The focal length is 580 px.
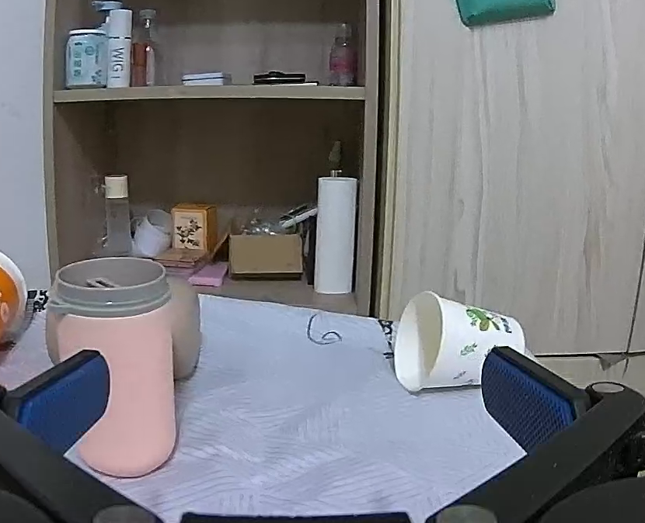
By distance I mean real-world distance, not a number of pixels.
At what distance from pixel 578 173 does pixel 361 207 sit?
0.318 meters

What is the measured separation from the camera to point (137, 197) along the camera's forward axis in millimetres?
1083

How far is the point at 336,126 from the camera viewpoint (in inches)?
41.42

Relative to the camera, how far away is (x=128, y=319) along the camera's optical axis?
0.265m

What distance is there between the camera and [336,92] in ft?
2.555

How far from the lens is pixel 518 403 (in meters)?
0.116

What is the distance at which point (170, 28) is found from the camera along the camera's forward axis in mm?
1009

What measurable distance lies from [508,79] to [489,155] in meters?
0.105

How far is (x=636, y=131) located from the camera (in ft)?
2.344

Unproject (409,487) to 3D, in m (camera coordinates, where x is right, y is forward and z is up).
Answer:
(0.049, 0.300, -0.126)

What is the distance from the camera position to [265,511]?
27.4 centimetres

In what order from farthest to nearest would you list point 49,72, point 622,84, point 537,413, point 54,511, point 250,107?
1. point 250,107
2. point 49,72
3. point 622,84
4. point 537,413
5. point 54,511

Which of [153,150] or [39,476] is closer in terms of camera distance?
[39,476]

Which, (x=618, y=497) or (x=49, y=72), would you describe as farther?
(x=49, y=72)

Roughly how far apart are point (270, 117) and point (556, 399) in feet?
3.297

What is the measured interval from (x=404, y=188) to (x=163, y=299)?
50.7 centimetres

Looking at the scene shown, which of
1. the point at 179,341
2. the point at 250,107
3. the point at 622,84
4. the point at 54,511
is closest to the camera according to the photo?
the point at 54,511

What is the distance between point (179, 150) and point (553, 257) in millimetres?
699

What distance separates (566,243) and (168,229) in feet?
2.249

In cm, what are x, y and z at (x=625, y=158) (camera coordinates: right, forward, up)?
(42.9, 72.4, 13.8)

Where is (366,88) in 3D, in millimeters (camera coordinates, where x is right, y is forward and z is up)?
(62, 772, 238)

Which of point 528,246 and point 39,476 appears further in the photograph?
point 528,246

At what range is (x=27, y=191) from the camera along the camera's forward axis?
3.822ft
